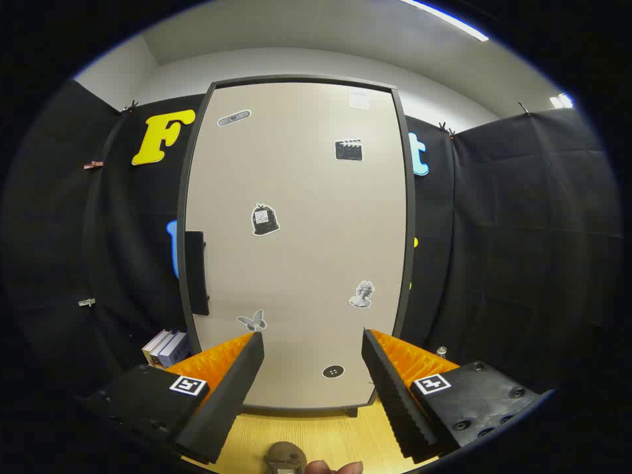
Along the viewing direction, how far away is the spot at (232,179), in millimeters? 329
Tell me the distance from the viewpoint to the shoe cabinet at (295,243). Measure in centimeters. 34.0
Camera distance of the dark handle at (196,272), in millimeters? 325
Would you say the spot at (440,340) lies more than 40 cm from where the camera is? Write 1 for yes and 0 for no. 1
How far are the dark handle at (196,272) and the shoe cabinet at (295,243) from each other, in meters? 0.181
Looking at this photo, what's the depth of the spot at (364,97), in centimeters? 34.3
